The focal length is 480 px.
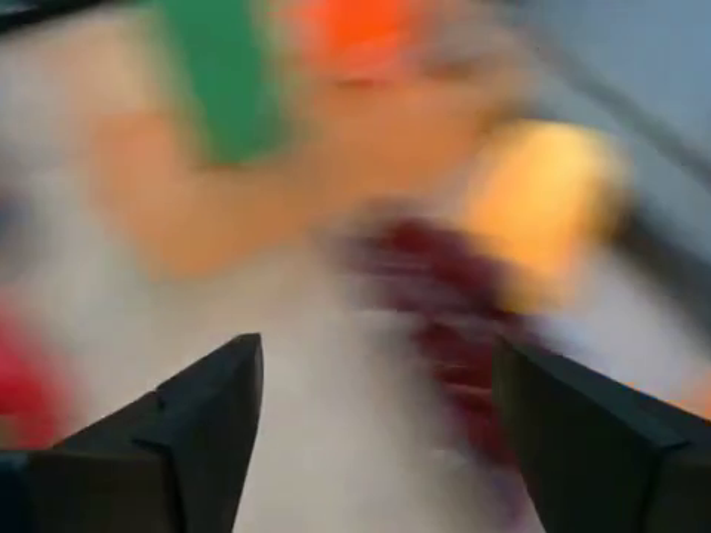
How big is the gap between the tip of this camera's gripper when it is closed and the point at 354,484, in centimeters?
12.0

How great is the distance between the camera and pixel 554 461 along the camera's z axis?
81 millimetres

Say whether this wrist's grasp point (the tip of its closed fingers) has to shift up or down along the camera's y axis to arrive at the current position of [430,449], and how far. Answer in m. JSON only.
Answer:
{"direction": "down", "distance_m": 0.062}

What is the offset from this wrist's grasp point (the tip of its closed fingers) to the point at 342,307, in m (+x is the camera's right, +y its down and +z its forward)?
(-0.012, 0.002, 0.145)

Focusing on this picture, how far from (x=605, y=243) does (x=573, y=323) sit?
0.186 ft

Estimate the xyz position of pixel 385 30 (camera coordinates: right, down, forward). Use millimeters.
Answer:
(20, -162, 328)

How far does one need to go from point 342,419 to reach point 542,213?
0.129 metres

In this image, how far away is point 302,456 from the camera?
21.1 centimetres

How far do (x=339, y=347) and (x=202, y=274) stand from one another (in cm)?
9.2

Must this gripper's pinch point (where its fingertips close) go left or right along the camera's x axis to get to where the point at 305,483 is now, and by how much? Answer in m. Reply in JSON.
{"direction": "left", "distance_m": 0.026}

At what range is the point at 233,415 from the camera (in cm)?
8.0

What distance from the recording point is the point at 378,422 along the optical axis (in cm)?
21.9

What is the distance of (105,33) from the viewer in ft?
1.394

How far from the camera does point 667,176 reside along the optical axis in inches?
11.36

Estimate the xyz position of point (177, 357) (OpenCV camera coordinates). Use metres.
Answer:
(-0.092, 0.047, 0.241)

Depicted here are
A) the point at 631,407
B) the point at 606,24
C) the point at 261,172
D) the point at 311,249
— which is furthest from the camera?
the point at 606,24

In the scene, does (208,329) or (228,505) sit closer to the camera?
(228,505)

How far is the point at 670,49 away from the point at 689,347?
259 mm

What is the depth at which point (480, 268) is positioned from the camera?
0.201 m

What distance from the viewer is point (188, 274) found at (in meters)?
0.269

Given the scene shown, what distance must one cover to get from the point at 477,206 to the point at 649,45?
0.896 ft

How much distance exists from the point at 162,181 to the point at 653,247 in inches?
11.61

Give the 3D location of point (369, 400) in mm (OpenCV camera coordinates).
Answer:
(6, 63, 225)

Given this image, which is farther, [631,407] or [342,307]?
[342,307]

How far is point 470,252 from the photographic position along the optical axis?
20.4 cm

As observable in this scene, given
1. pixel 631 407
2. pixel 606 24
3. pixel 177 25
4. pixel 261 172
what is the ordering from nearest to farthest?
pixel 631 407, pixel 177 25, pixel 261 172, pixel 606 24

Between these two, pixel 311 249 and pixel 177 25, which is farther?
pixel 311 249
